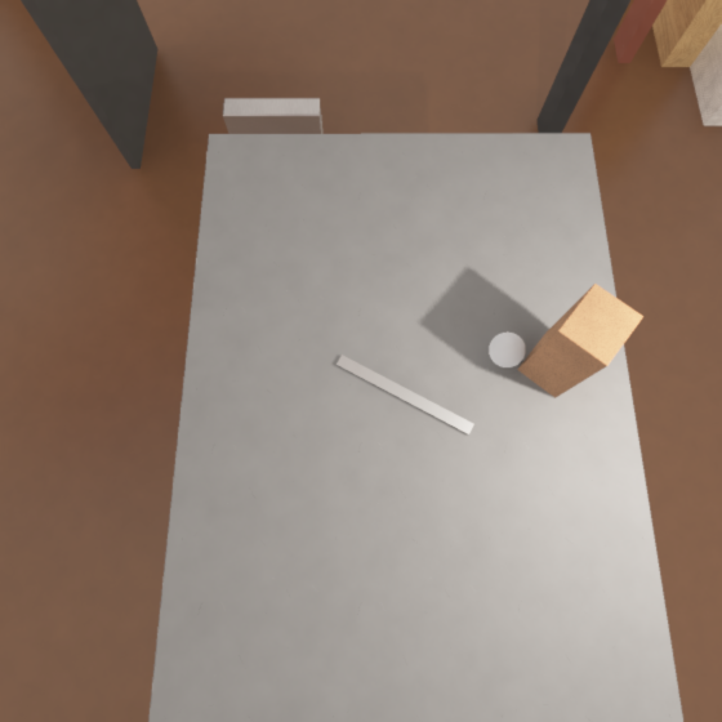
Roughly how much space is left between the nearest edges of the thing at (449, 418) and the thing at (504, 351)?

~10.2 centimetres

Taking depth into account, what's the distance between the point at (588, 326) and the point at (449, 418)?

~25.3 centimetres

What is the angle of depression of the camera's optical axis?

~73°

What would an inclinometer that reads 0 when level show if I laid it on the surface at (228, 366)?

~0°

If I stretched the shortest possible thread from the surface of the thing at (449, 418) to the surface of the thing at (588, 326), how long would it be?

~12.0 centimetres

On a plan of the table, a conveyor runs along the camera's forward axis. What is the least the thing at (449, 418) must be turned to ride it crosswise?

~29°

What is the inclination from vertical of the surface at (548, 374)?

~0°

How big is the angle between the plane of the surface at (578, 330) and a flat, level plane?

~0°

